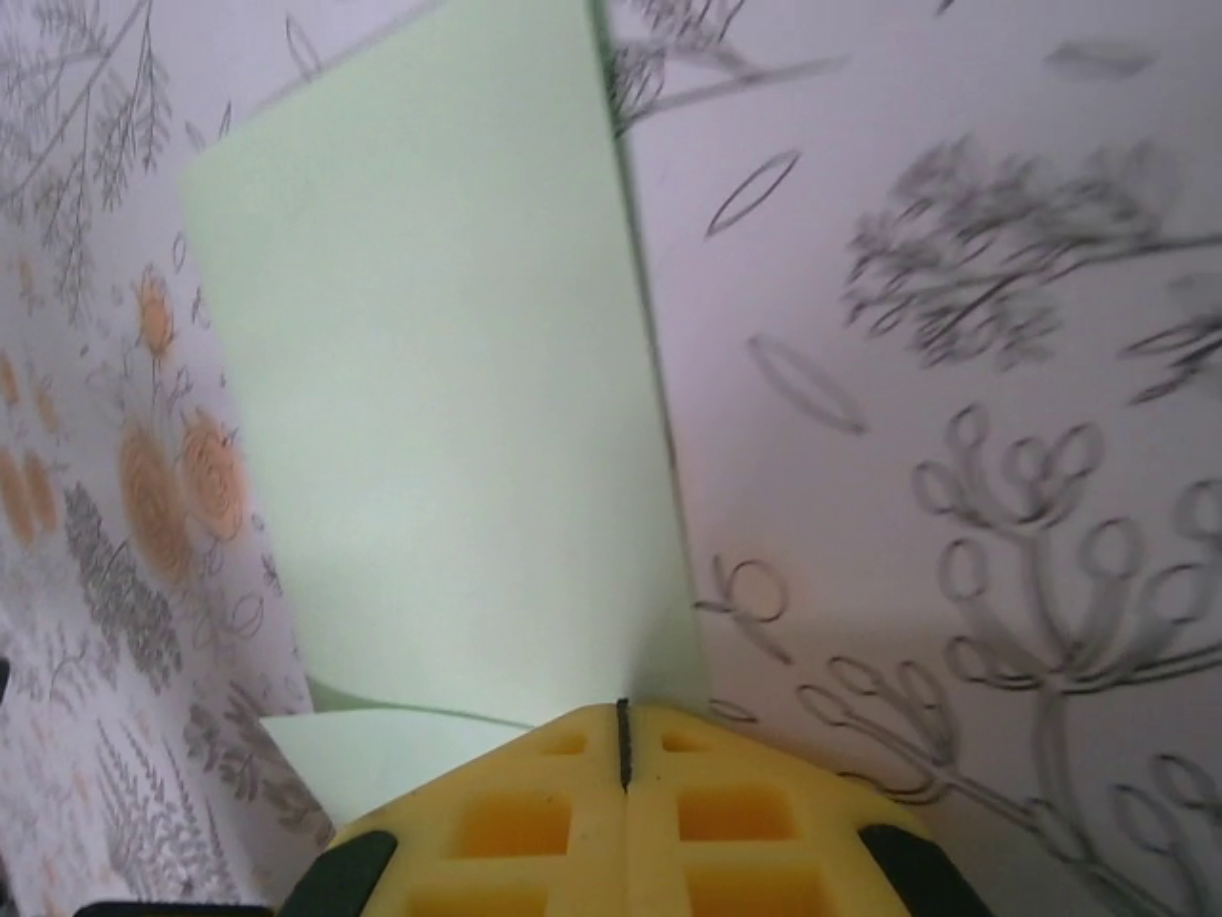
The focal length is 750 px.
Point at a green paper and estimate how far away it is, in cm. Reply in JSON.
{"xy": [409, 234], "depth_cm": 10.3}
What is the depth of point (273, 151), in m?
0.12
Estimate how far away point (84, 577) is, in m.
0.24
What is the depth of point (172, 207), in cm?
14.7
